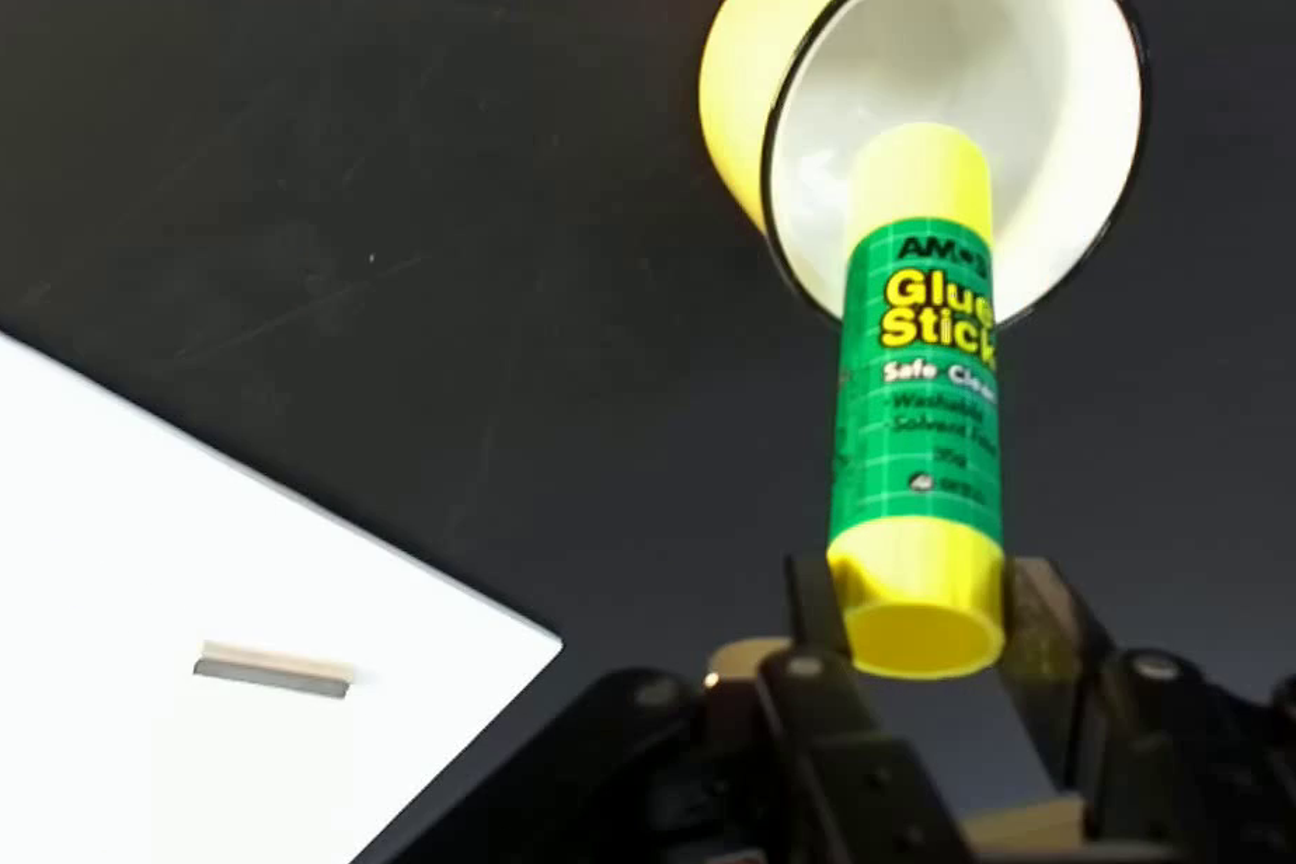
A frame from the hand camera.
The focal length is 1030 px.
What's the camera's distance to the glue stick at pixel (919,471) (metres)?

0.163 metres

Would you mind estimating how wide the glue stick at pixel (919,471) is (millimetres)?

27 millimetres

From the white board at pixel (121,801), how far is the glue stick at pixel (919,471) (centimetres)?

34.3 centimetres

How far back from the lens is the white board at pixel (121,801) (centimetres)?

36.9 centimetres

